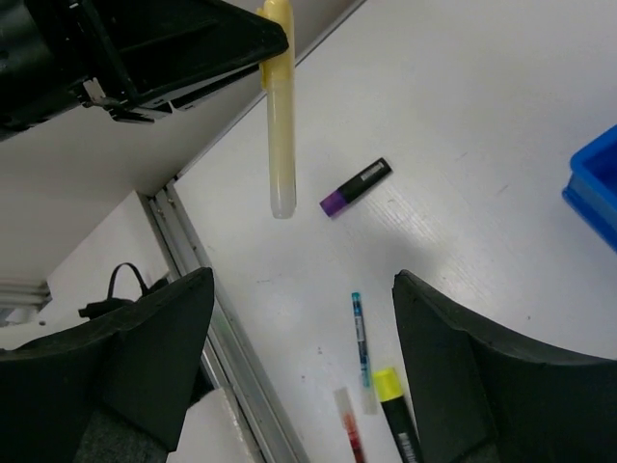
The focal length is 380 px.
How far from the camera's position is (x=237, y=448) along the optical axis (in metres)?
0.49

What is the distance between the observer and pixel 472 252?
0.43m

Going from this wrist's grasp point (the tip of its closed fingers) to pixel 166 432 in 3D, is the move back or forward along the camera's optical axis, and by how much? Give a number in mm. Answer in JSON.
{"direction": "back", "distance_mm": 44}

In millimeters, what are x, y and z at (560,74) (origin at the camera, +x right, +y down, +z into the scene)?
(287, -181, 441)

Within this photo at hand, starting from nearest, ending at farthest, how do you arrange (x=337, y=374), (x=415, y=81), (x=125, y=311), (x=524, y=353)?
(x=524, y=353) < (x=125, y=311) < (x=337, y=374) < (x=415, y=81)

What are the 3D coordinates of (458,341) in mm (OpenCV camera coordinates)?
(31, 24, 81)

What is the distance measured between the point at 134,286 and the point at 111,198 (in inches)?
6.96

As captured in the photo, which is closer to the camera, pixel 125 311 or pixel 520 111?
pixel 125 311

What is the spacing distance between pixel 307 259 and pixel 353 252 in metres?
0.07

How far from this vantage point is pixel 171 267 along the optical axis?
0.62 m

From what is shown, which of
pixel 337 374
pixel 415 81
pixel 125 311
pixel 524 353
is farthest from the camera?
pixel 415 81

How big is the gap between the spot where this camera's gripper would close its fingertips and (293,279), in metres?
0.38

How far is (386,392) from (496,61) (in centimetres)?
42.8

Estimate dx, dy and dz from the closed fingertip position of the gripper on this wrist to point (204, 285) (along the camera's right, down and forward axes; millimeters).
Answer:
(-35, 2, -11)

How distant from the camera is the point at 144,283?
0.62m

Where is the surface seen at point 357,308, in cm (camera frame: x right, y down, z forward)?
(5.0, 9.8, 46.8)

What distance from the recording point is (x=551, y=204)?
411 mm

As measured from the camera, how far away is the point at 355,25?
0.59m

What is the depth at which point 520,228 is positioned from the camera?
1.375 feet

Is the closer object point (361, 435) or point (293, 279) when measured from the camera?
point (361, 435)

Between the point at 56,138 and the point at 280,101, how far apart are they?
51.6 cm

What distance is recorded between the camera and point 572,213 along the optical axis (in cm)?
40.1

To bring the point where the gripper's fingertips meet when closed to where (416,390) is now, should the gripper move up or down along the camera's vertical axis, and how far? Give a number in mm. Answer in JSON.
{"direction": "down", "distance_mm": 31}

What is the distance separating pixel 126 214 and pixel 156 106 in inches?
21.85

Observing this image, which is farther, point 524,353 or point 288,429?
point 288,429

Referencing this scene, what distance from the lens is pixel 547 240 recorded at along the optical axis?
1.328 feet

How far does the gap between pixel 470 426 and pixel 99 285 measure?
2.432 feet
